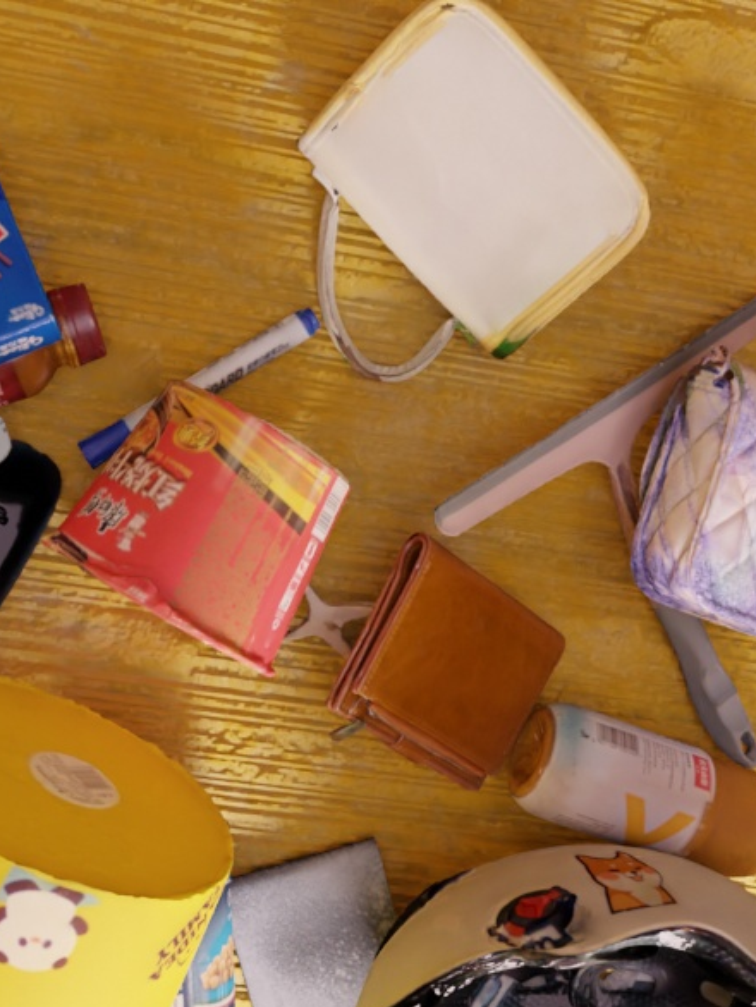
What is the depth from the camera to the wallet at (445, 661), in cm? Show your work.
Opposite edges: (492, 581), (397, 752)
Actual size across the line of sight ≈ 10.7 cm
Size in the image = sqrt((492 - 397)^2 + (752 - 581)^2) = 196 px
Focal length ≈ 1580 px
Depth = focal length * actual size / size in the image = 1580 * 10.7 / 196 = 86.3 cm
